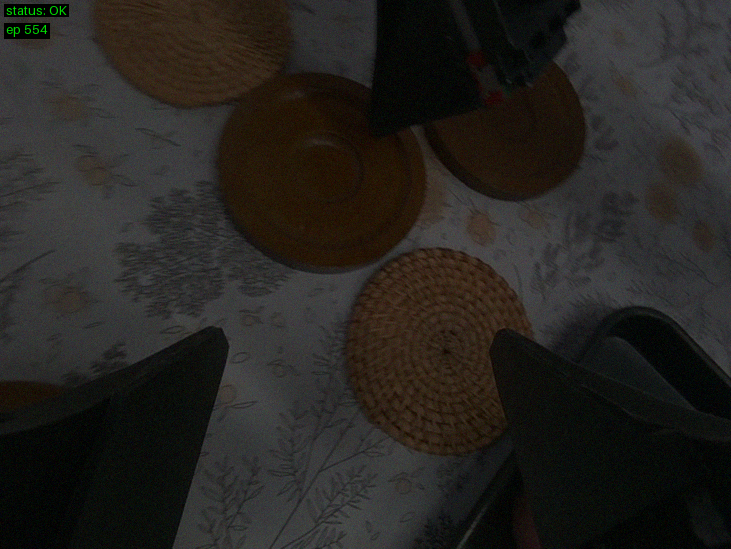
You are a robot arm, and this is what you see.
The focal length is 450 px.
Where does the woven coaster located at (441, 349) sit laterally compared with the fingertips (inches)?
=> right: 1.7
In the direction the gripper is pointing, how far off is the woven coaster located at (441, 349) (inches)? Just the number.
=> 1.6
